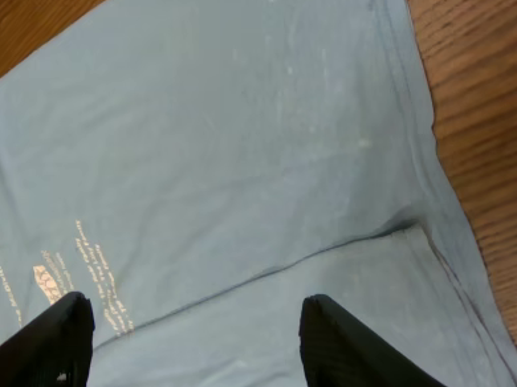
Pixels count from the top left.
gripper tip distance to the cloth at (196, 147) - 0.192 metres
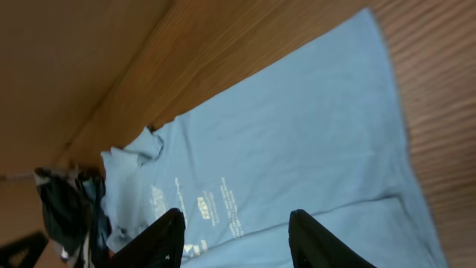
gripper tip distance to the cloth at (291, 144) - 0.242 metres
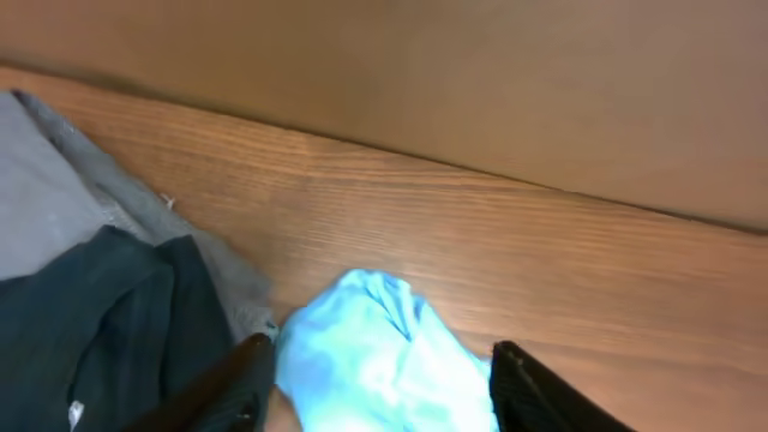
gripper tip distance to the blue cloth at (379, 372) - 0.268 metres
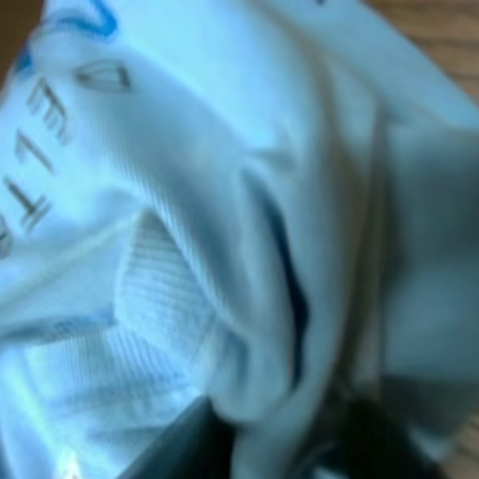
gripper tip distance to the cloth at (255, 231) - 0.040 metres
